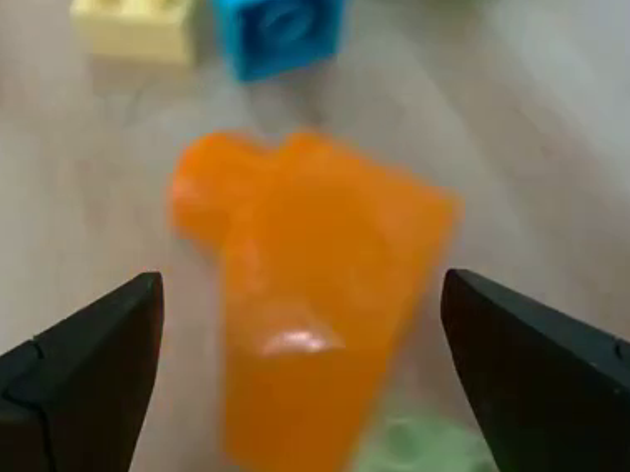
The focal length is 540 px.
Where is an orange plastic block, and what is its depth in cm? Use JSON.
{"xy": [324, 226], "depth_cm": 10.5}
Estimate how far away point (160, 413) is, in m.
0.12
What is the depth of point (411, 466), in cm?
9.8
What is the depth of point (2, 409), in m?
0.06
